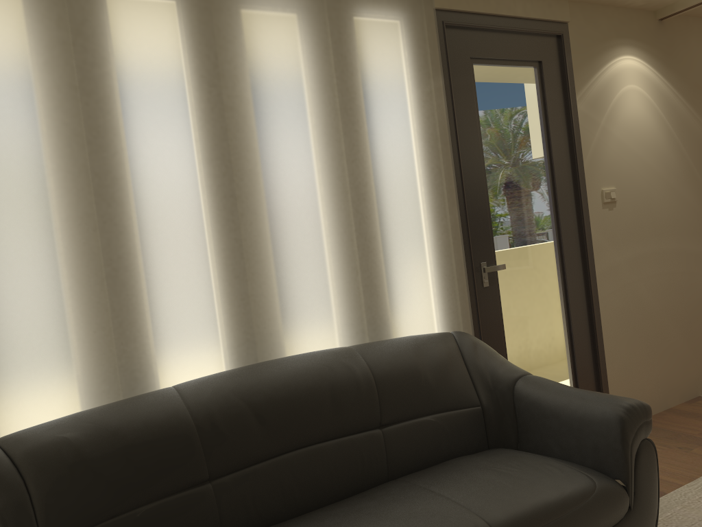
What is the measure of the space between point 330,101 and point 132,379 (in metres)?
1.45

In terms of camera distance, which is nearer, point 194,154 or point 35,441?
point 35,441

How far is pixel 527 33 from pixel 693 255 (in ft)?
6.46

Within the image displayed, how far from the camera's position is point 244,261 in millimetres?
2527

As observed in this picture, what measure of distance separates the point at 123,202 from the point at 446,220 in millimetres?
1549

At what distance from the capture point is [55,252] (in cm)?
217

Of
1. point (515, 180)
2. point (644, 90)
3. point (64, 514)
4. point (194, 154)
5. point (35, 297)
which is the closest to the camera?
point (64, 514)

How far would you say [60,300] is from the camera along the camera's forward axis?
2.18 meters

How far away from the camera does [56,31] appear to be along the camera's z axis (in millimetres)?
2198

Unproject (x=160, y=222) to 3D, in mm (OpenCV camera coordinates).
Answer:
(-739, -158, 2362)

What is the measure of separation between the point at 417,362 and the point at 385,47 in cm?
151

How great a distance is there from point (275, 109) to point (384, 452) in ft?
4.88

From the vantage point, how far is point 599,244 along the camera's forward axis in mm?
3682

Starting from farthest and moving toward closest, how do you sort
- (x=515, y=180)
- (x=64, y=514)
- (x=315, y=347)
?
(x=515, y=180) > (x=315, y=347) > (x=64, y=514)

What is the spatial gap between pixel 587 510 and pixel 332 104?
75.4 inches

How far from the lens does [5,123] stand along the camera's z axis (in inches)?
83.0

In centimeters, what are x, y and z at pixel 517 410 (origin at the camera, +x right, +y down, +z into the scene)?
(70, 62, 256)

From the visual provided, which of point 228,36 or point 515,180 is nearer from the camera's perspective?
point 228,36

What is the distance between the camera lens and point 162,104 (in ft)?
7.81

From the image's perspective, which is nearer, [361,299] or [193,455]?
[193,455]

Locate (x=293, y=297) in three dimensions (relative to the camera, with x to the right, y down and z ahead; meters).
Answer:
(-0.25, 0.15, 2.63)

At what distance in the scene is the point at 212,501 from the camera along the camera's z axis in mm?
1978

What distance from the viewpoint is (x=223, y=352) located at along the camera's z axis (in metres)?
2.47
